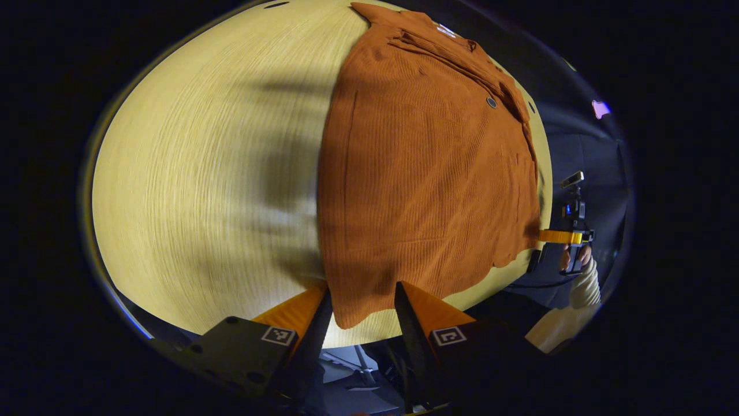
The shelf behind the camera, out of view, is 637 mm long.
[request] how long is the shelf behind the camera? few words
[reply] 637 mm
[request] Could you estimate how far the desk at (219, 174) is from the camera in cm? Roughly is fine.
[reply] 10 cm
[request] Which has the larger depth value, the spot at pixel (466, 325) or the spot at pixel (344, 197)?
[reply] the spot at pixel (344, 197)
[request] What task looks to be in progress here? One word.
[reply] Folding
[request] I want to know how far the desk at (219, 174) is from the spot at pixel (466, 325). Answer in cm. Roughly is fine.
[reply] 19 cm
[request] distance the spot at pixel (227, 169) and the spot at pixel (283, 185)
Answer in cm. Roughly is fine.
[reply] 5 cm
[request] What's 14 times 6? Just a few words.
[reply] It's 84
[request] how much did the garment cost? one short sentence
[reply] I can't tell its price from a photo.
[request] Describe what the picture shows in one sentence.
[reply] A wrist or gripper camera looks down at a rust-orange garment laid on a light wood-grain table, with gripper fingers at the bottom and a person holding another device at the right.
